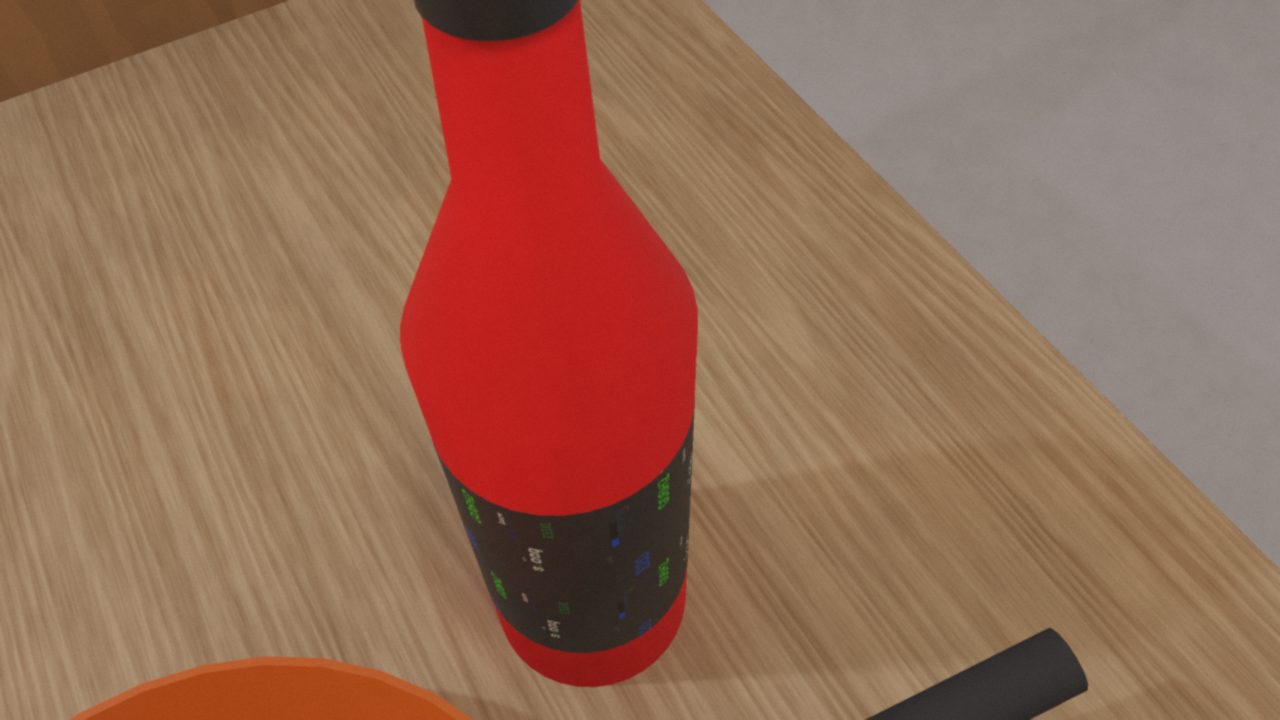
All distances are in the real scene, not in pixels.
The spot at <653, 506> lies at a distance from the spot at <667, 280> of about 3 in.
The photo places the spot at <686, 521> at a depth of 13 in.
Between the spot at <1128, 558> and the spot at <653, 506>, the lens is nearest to the spot at <653, 506>.
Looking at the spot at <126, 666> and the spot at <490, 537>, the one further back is the spot at <126, 666>.
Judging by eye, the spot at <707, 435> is 18 in from the camera.
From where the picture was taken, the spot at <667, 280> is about 10 in away.
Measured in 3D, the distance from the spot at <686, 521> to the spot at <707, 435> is 5 in.
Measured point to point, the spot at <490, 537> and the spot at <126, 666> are 8 in apart.
